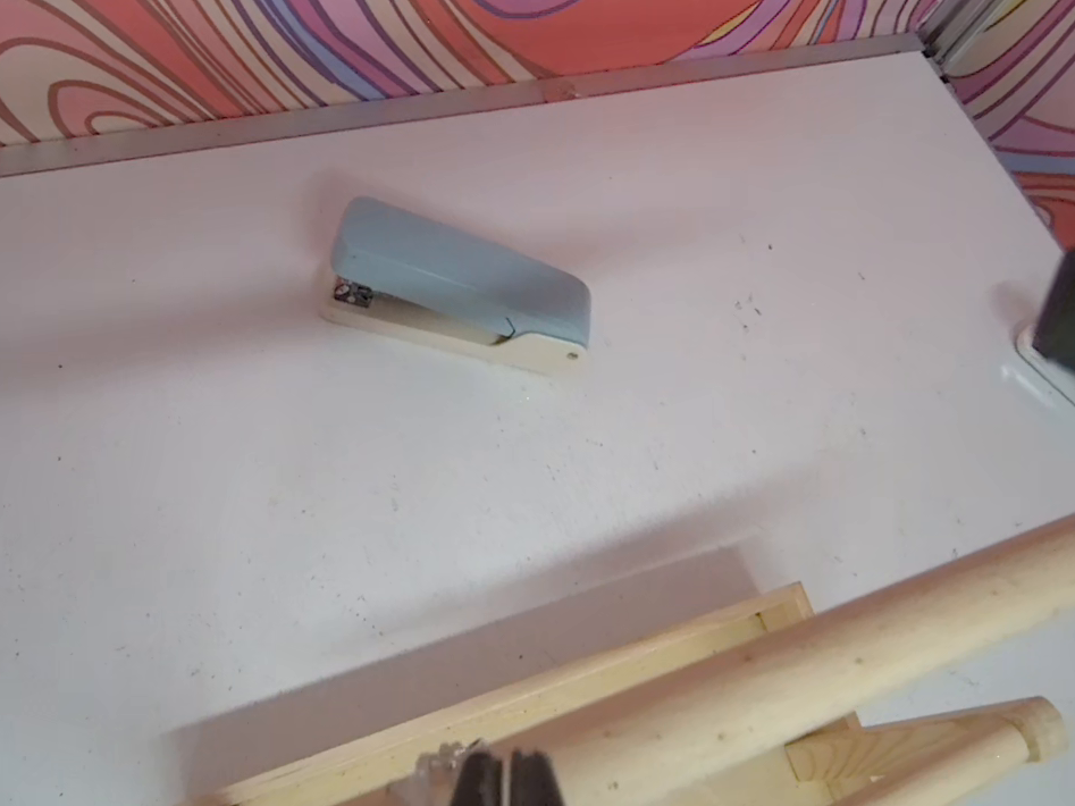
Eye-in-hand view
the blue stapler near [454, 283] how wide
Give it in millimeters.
Around 66 mm across.
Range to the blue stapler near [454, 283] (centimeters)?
The camera is 39.4 cm from the blue stapler near [454, 283].
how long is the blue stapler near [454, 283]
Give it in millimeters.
144 mm.
